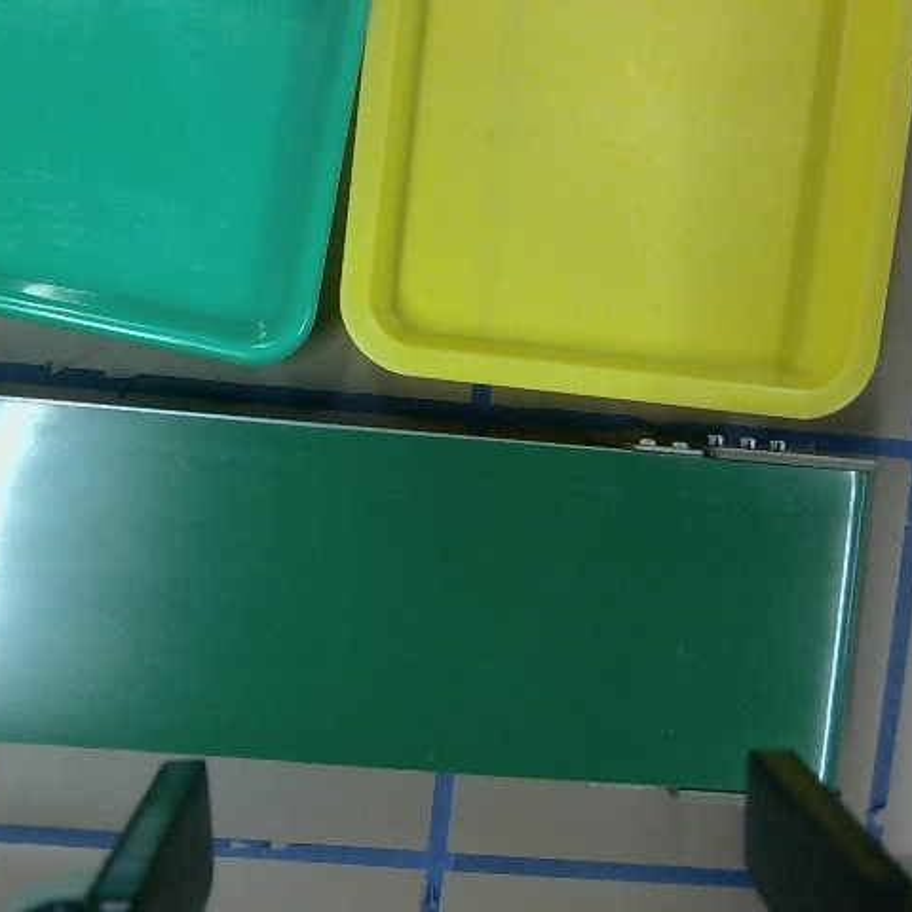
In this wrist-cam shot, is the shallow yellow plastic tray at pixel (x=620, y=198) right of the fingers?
Yes.
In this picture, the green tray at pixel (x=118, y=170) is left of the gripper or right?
Relative to the end effector, the green tray at pixel (x=118, y=170) falls on the left.
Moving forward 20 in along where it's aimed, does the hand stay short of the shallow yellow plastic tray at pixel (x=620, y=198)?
No.
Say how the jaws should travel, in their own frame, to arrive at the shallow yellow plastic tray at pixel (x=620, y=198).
Measured from the fingertips in the gripper's frame, the shallow yellow plastic tray at pixel (x=620, y=198) lies 3.7 in to the right, 6.1 in up and 11.9 in forward.
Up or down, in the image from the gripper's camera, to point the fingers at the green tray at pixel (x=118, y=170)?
In this camera frame, the fingers aim at the green tray at pixel (x=118, y=170) once they move up.
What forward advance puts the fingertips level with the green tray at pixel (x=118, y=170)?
Moving straight along its axis, the tool tip reaches the level of the green tray at pixel (x=118, y=170) after 11.4 in.
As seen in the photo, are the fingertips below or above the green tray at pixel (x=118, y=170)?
The fingertips appear below the green tray at pixel (x=118, y=170) in the photo.
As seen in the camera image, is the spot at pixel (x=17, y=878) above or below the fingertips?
In the camera image, the spot at pixel (x=17, y=878) is below the fingertips.
